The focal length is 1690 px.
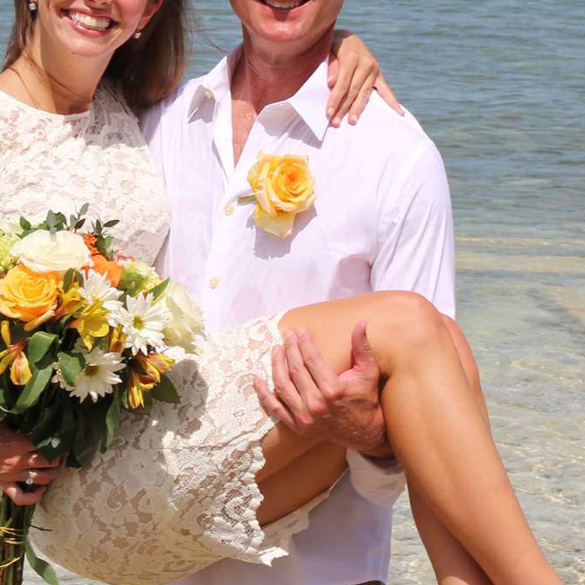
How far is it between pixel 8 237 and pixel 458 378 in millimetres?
749

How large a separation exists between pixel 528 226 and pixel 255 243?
24.7ft

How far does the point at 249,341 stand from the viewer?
2.76 m

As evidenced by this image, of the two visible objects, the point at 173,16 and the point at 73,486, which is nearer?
the point at 73,486

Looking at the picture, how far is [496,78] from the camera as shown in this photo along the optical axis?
1638 centimetres

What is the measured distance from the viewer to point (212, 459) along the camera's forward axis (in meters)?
2.72

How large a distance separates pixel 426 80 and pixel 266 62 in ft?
44.0

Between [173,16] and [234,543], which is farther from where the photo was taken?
[173,16]

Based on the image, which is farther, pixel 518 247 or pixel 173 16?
pixel 518 247

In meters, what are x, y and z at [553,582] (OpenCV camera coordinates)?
(0.40, 0.45, 2.67)

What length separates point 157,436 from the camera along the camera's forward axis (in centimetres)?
277

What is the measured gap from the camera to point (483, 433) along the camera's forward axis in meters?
2.61

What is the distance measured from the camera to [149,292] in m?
2.68

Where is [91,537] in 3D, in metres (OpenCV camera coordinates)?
(-0.33, 0.40, 2.79)

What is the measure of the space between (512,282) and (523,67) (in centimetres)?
890

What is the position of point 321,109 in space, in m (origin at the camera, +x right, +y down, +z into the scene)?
(0.05, -0.32, 2.91)

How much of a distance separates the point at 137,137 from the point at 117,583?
861mm

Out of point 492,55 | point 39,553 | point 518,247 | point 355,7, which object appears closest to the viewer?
point 39,553

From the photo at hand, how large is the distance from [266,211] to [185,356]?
0.28 metres

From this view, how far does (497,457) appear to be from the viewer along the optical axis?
2599mm

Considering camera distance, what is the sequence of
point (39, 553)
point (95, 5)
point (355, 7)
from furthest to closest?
point (355, 7), point (39, 553), point (95, 5)

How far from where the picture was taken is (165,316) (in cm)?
264

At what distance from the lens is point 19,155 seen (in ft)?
10.1
